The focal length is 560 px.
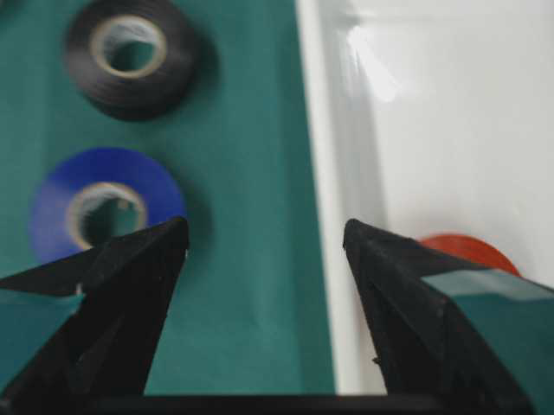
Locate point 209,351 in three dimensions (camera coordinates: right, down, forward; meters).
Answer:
(-0.032, 0.067, 0.276)

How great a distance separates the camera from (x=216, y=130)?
30.9cm

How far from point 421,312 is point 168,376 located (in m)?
0.199

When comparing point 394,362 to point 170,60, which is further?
point 170,60

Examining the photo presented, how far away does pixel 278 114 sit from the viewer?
1.025 feet

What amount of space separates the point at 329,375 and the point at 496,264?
0.320 feet

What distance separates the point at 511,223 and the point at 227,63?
0.179 m

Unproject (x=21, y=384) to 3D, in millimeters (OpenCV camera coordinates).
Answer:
(-35, 23, 77)

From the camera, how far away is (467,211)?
0.985 feet

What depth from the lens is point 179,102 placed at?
311 mm

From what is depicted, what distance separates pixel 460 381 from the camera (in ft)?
0.279

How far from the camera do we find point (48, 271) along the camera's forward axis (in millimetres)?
103

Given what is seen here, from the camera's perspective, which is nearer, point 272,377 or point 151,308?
point 151,308

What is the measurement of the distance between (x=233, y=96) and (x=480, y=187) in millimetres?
145

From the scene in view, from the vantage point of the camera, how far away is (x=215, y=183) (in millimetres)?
300

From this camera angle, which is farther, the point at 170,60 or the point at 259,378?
the point at 170,60

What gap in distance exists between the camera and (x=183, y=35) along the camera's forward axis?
0.991ft

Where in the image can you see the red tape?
(467,251)
